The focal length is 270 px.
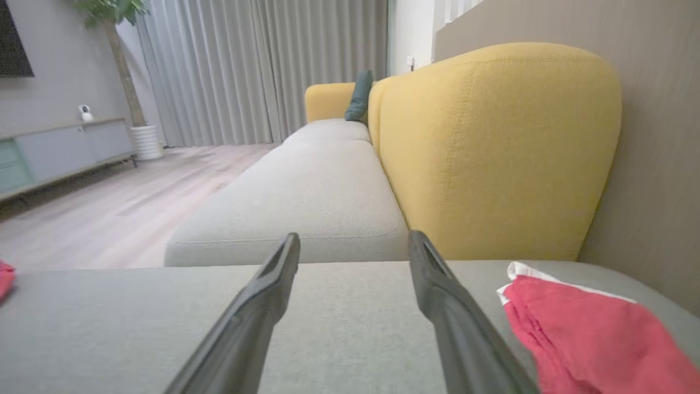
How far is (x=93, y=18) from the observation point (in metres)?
2.511

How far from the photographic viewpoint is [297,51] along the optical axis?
3.299 meters

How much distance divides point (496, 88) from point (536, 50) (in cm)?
9.7

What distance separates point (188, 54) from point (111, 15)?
0.893m

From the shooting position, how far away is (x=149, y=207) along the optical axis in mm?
1712

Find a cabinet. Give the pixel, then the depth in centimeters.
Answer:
[60, 148], 195.8 centimeters

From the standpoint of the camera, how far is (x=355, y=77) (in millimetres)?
3425

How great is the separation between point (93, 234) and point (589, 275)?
2001 mm

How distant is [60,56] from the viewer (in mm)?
2231

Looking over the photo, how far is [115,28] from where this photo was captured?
263.0 centimetres

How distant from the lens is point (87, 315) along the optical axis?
323 mm

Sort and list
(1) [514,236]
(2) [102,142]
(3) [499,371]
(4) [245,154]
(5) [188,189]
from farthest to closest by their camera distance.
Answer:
1. (4) [245,154]
2. (2) [102,142]
3. (5) [188,189]
4. (1) [514,236]
5. (3) [499,371]

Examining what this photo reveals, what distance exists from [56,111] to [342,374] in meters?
3.426

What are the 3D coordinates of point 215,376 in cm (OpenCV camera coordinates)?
(-3.0, 3.4, 5.8)

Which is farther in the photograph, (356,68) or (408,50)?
(356,68)

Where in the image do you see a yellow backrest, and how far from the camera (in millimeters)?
(491, 148), 429 millimeters

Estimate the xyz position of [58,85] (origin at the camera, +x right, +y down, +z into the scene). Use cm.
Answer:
(-258.8, -118.2, 223.1)

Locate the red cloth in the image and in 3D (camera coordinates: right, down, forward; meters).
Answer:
[591, 334], at (0.201, 0.096, 0.217)

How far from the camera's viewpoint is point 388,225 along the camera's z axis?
61.2 cm

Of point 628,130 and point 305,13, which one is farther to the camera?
point 305,13
